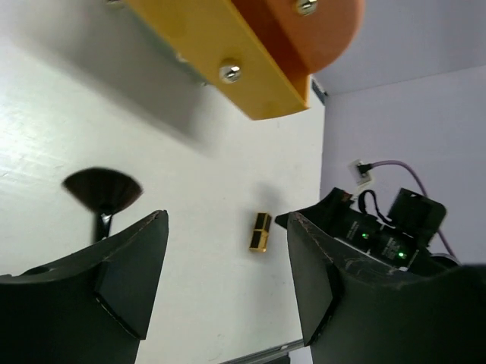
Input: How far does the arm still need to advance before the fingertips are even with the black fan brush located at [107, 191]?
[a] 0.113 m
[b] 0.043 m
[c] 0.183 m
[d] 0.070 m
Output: [a] 0.113 m
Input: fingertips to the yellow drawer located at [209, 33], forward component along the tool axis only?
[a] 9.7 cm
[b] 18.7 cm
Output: [b] 18.7 cm
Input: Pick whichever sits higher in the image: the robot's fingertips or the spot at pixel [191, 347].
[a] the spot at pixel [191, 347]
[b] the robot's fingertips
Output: [b] the robot's fingertips
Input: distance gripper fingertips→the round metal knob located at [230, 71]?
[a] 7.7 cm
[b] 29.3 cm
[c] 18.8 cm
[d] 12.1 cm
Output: [c] 18.8 cm
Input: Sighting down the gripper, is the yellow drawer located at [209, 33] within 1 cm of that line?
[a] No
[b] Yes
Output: [a] No
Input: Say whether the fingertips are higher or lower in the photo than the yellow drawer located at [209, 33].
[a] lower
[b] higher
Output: [a] lower
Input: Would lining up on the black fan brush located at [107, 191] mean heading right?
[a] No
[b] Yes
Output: [a] No
